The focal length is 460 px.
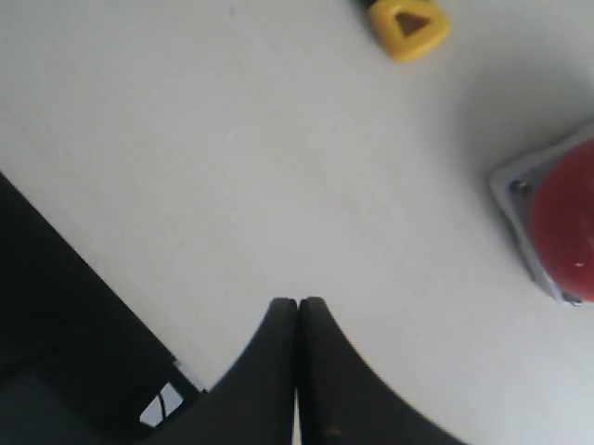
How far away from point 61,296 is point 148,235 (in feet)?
0.258

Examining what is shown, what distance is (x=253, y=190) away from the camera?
29.1 centimetres

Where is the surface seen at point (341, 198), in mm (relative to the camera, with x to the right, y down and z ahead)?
(29, -3, 288)

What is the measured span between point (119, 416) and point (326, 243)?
20.4 centimetres

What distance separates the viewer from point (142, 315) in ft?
1.019

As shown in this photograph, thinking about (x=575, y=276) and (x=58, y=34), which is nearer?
(x=575, y=276)

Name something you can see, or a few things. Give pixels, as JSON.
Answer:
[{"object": "button", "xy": [566, 223]}]

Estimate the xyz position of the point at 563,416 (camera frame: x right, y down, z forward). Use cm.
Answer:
(17.3, 13.7, 29.7)

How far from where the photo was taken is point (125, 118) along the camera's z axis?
29.0 cm

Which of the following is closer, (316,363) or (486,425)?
(316,363)

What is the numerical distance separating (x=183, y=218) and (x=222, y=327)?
78mm

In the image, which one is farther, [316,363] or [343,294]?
[343,294]

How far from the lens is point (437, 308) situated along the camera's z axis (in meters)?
0.293

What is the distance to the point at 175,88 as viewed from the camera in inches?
11.20

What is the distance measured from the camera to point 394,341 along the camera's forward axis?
0.298 metres

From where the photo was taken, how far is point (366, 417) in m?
0.067

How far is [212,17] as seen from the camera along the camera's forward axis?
0.905ft

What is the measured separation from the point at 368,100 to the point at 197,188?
0.121 m
